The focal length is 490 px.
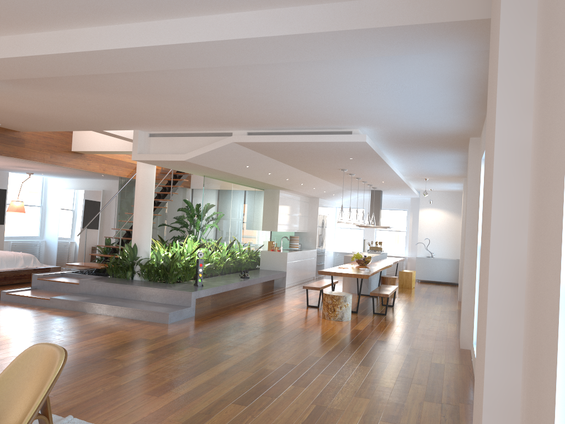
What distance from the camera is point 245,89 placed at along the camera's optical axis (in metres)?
4.64

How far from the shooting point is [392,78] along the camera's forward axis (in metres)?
4.04

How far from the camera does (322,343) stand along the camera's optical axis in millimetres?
6120

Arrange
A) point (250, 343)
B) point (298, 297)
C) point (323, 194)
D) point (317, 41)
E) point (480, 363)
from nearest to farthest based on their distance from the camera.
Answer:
point (480, 363) → point (317, 41) → point (250, 343) → point (298, 297) → point (323, 194)

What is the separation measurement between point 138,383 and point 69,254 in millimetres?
9490

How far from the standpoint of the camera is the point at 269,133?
21.7ft

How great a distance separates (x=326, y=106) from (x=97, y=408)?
348cm

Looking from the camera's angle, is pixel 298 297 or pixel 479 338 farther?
pixel 298 297

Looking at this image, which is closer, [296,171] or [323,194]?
[296,171]

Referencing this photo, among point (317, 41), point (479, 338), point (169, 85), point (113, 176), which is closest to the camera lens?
point (479, 338)

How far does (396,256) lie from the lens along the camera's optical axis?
1534cm

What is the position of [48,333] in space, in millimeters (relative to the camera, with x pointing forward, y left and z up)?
(5843, 2797, -1446)

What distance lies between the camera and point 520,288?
5.88ft

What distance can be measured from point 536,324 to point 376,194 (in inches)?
465

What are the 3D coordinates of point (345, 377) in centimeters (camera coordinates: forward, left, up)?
(475, -61, -161)

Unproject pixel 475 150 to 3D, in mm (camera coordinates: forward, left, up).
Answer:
(6292, -2480, 791)

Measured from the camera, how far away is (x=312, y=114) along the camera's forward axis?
5.51m

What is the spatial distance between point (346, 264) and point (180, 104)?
589 centimetres

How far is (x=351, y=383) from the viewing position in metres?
4.57

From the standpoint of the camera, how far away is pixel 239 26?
10.3 feet

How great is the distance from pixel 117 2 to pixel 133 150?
13.8ft

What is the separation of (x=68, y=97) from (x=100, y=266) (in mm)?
4010
